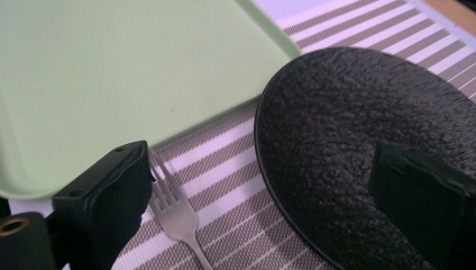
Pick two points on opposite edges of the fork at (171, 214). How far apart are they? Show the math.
True size ~ 2.4 cm
Opposite edges: (158, 221), (190, 204)
Size in pixels = sqrt((190 - 158)**2 + (221 - 204)**2) = 36 px
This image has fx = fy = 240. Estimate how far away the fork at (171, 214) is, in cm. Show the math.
Distance from the camera = focal length * true size / size in pixels = 240 * 2.4 / 36 = 16.0 cm
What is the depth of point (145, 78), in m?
0.221
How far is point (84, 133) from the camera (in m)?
0.189
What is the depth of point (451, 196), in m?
0.064
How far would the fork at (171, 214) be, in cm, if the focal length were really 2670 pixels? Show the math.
Distance from the camera = focal length * true size / size in pixels = 2670 * 2.4 / 36 = 178.0 cm
